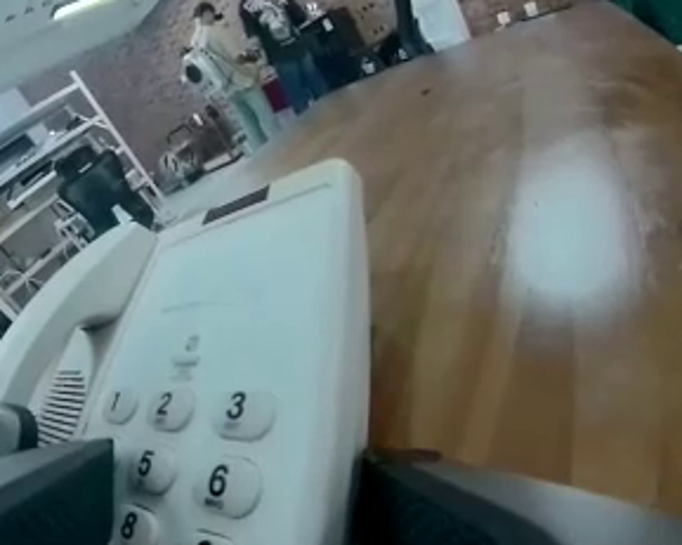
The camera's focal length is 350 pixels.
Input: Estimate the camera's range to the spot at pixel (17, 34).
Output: 2274mm.
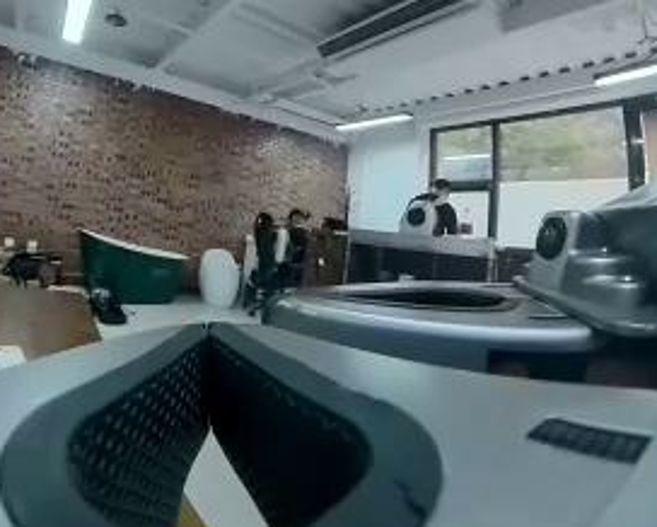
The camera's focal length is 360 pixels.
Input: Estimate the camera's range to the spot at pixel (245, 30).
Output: 2890mm.
